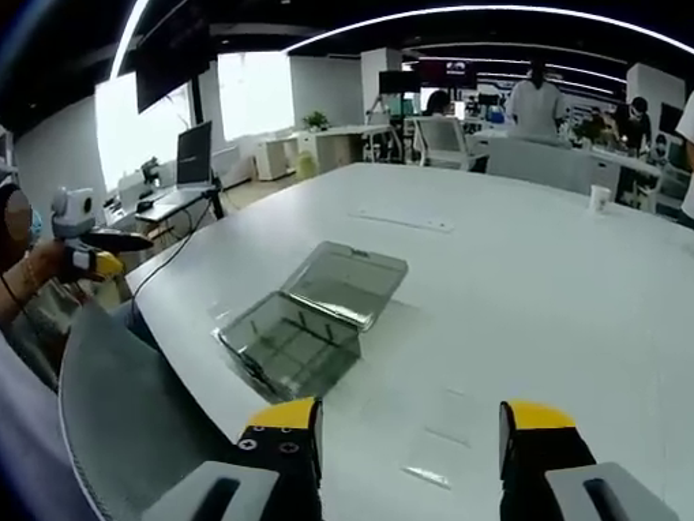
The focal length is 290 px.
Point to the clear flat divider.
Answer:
(431, 476)

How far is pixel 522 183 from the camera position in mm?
944

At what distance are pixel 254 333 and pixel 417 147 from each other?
2356mm

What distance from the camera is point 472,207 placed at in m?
0.742

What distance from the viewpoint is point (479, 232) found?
605 millimetres

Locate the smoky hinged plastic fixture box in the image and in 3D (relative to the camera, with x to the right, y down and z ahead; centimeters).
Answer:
(307, 321), at (-5.7, 8.5, 39.9)

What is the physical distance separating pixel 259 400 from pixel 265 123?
5.376 metres

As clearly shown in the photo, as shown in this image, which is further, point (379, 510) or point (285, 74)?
point (285, 74)

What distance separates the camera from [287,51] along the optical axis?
14.528 ft

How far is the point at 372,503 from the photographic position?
0.614 feet

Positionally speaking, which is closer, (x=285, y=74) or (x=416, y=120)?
(x=416, y=120)

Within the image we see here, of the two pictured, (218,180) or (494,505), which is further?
(218,180)

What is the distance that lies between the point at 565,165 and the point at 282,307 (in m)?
1.148

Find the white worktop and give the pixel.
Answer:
[558, 284]

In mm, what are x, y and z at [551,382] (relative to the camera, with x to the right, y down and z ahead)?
(233, 144, 251)

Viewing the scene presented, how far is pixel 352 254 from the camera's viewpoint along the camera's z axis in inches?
17.47

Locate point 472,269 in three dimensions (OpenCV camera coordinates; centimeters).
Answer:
(22.4, 1.5, 48.2)

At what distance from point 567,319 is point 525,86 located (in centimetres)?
229.0

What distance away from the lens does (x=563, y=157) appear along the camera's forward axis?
2.827 ft

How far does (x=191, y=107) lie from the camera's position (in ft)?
11.682
